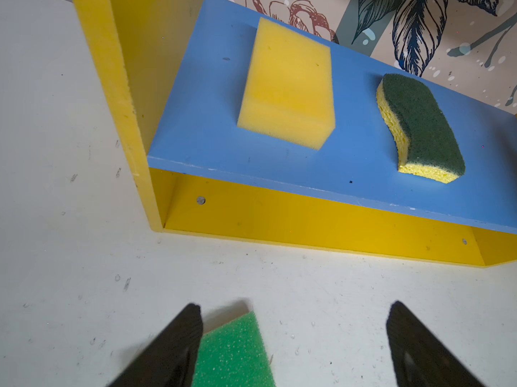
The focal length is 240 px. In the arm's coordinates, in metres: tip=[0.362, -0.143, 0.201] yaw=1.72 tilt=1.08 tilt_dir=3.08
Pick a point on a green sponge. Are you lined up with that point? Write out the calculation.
Green sponge: at (234, 356)
Where the gripper would land if lowered straight down: (226, 331)
Error right in the image ≈ 0.009 m
Error up in the image ≈ -0.018 m
Image right, in the arm's axes = (cos(yaw), sin(yaw)) = (cos(1.72), sin(1.72)) = (-0.149, 0.989)
Image up, in the arm's axes = (-sin(yaw), cos(yaw)) = (-0.989, -0.149)
Move = error right × image right + error up × image up = 0.009 × (-0.149, 0.989) + (-0.018) × (-0.989, -0.149) = (0.016, 0.012) m
Target = tip + move = (0.362, -0.143) + (0.016, 0.012) = (0.378, -0.131) m
Distance to move = √(0.016² + 0.012²) = 0.02000 m
Lined up (within 0.02 m)? 0.02000 ≥ 0.02, so no
